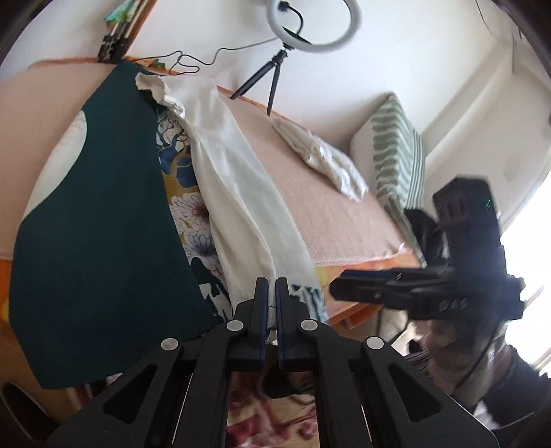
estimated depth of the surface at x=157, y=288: 0.106m
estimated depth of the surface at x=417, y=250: 0.602m
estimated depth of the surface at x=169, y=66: 0.413m
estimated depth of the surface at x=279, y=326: 0.078m
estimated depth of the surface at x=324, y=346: 0.064m
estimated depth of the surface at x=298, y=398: 0.430m
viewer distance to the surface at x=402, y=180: 0.783m
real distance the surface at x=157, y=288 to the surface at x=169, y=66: 0.621m
